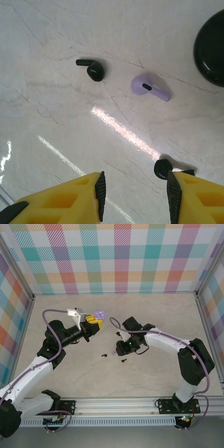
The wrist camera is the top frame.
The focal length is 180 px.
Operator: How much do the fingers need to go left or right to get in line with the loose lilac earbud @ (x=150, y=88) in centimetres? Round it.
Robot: 1 right
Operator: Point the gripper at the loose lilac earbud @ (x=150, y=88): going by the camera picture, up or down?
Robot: up
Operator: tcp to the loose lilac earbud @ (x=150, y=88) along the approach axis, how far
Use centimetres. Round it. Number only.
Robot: 6
